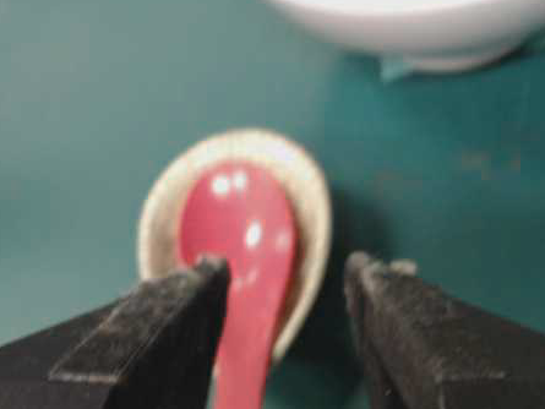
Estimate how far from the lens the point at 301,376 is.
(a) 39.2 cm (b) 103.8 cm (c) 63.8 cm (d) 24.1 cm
d
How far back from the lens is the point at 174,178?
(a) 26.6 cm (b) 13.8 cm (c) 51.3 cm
a
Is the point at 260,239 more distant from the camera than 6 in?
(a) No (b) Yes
b
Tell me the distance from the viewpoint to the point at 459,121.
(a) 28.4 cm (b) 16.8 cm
a
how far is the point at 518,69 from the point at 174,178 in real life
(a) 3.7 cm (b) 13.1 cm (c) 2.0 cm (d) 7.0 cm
b
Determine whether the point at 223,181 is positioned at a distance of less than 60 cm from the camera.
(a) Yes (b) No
a
